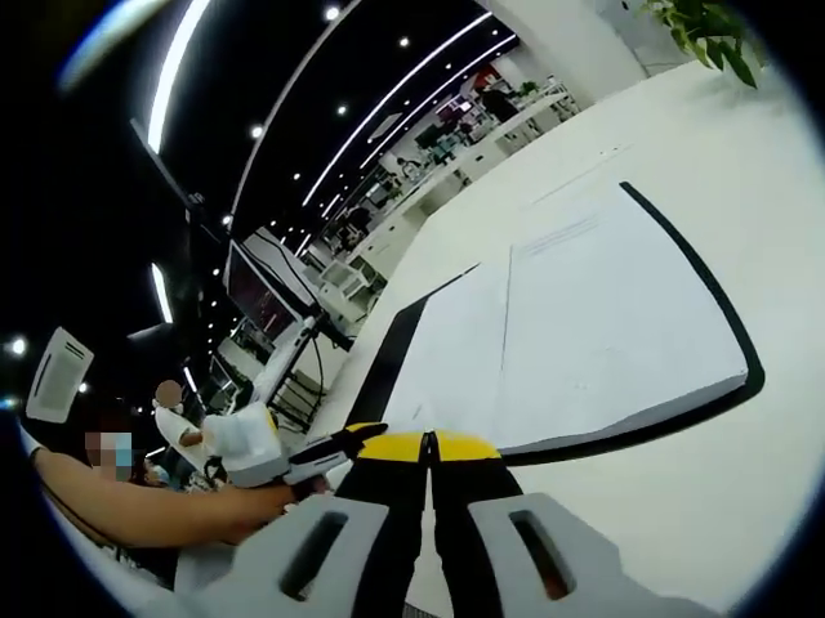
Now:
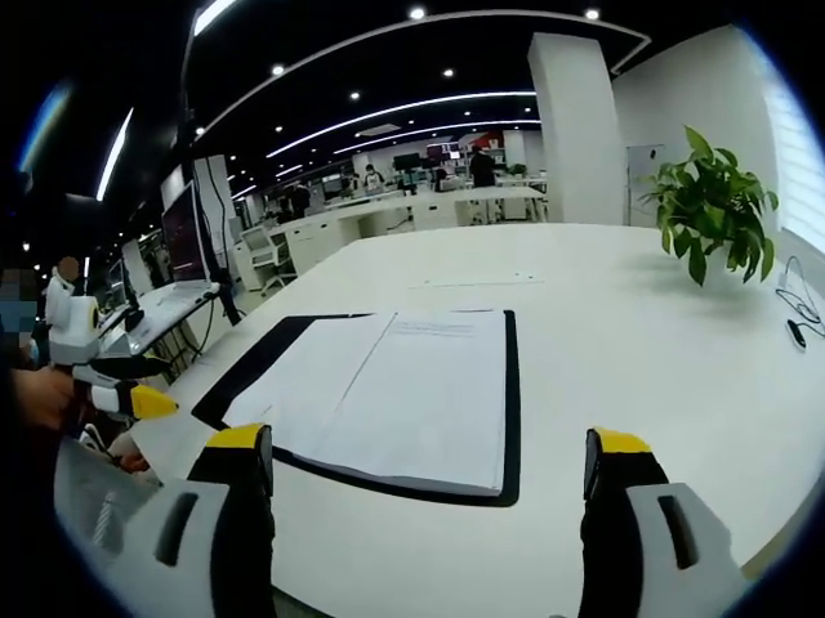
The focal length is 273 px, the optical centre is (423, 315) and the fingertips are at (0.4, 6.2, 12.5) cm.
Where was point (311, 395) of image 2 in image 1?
[462, 371]
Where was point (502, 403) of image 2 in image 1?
[688, 266]
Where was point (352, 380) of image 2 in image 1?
[503, 330]
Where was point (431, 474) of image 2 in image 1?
[661, 397]
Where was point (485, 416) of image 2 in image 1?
[682, 289]
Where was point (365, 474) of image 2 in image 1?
[578, 436]
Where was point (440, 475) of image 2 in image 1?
[672, 392]
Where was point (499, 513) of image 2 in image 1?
[759, 401]
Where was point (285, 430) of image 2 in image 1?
[448, 426]
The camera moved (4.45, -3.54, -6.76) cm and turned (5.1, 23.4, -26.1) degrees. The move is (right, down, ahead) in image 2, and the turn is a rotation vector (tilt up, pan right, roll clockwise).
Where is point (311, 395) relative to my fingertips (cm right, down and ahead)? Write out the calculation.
Same point in image 1: (462, 371)
Lens distortion: small
Corrected for the turn = (462, 371) rotated by (-5.1, -23.4, 26.1) degrees = (315, 386)
Parallax in y = 386 - 395 = -9 px, too small to triangulate
Depth by eye ≈ 31.7 cm
Right of the camera ≈ -14.3 cm
Down from the camera ≈ 10.3 cm
Offset = (right, down, depth) - fingertips = (-14.3, 10.3, 31.7) - (0.4, 6.2, 12.5) = (-14.7, 4.1, 19.2) cm
Between the fingers? no
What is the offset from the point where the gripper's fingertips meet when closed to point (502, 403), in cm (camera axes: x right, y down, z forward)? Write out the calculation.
Same point in image 1: (688, 266)
Lens distortion: too large to triangulate
Depth by eye ≈ 25.9 cm
Right of the camera ≈ 8.0 cm
Down from the camera ≈ 9.0 cm
Offset = (right, down, depth) - fingertips = (8.0, 9.0, 25.9) - (0.4, 6.2, 12.5) = (7.6, 2.8, 13.4) cm
Between the fingers? no
